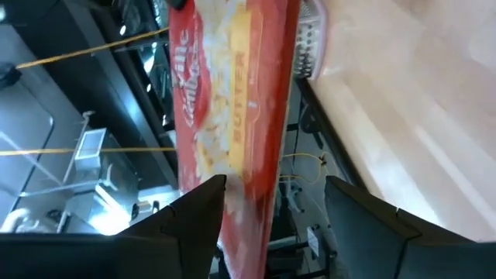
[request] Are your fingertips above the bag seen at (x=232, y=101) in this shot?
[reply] No.
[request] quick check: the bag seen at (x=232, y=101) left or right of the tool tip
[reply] The answer is left.
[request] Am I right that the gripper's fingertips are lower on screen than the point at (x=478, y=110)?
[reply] Yes.
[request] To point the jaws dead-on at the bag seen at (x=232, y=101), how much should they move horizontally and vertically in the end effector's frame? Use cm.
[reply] The gripper should go 1.8 cm to the left and 3.6 cm up.
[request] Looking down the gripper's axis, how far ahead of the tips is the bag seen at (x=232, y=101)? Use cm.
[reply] About 0.8 cm.
